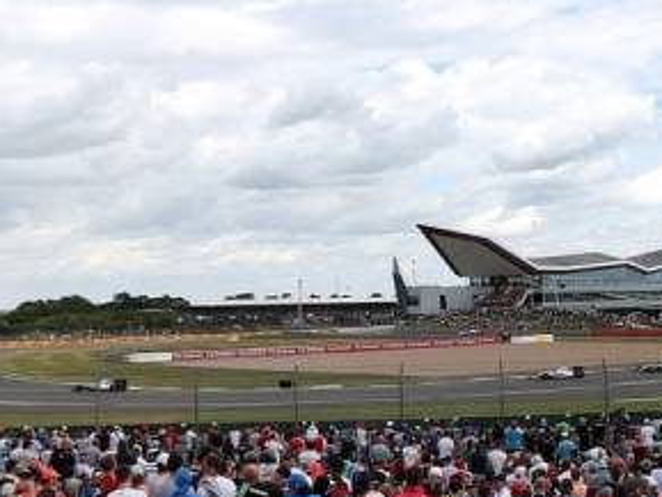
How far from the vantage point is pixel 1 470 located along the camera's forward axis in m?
21.1

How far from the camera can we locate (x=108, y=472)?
637 inches

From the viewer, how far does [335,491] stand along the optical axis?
13530 mm

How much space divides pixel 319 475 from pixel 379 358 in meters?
62.1

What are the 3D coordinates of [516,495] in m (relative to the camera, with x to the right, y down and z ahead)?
(2.40, 3.20, 13.87)

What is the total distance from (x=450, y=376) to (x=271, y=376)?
394 inches

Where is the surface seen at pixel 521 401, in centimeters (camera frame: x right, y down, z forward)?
(756, 609, 4263)

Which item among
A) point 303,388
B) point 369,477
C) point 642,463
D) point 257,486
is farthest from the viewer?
point 303,388

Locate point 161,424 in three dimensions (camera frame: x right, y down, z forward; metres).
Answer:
(-5.57, 5.89, 36.96)

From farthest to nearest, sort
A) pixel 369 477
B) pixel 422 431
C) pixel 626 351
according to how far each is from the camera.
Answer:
pixel 626 351, pixel 422 431, pixel 369 477

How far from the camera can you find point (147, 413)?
44.6m

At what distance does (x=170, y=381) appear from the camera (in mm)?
60471

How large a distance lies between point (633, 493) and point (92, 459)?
12832 millimetres

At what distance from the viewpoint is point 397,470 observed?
18.7 metres

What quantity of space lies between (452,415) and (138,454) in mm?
19171

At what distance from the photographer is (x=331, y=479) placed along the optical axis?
630 inches

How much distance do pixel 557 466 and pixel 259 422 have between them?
18.9 meters

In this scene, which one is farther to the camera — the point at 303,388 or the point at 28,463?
the point at 303,388

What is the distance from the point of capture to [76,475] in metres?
17.6

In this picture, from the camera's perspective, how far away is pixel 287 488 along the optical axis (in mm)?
14013

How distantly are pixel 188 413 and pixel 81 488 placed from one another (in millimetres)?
28258

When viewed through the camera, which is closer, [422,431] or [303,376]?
[422,431]

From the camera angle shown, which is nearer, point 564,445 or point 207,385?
point 564,445
